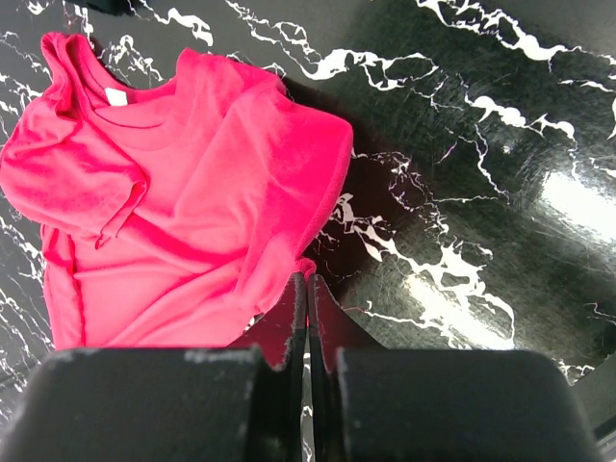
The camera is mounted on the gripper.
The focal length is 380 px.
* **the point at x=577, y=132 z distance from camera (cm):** 19
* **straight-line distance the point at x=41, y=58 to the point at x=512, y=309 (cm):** 50
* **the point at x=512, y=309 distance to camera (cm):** 23
